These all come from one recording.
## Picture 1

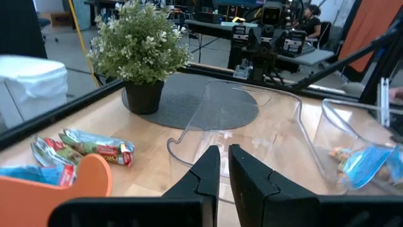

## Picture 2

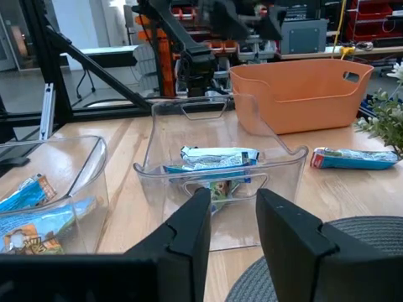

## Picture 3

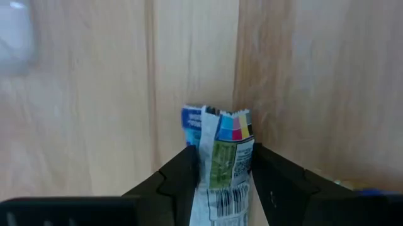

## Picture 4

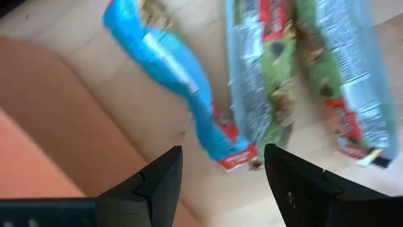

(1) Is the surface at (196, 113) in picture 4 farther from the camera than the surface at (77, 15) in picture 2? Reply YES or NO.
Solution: NO
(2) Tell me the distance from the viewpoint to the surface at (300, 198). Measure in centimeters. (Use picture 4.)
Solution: approximately 7.4 cm
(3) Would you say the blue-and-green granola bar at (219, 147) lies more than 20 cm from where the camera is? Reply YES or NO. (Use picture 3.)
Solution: NO
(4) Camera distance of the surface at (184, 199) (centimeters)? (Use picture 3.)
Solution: approximately 7.4 cm
